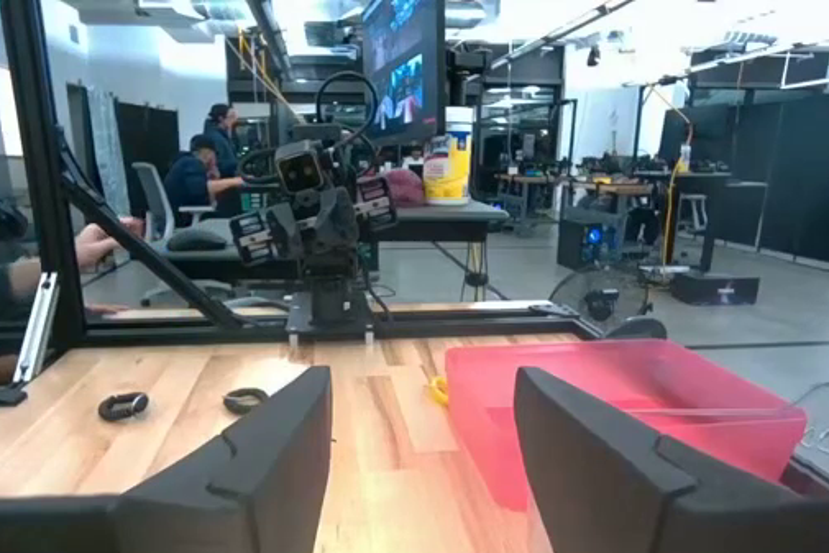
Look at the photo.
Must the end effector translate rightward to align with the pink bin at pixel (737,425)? Yes
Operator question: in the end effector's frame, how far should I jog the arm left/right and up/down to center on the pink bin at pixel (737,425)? Right: 0.25 meters and down: 0.17 meters
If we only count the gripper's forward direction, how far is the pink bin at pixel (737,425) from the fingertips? 0.23 meters
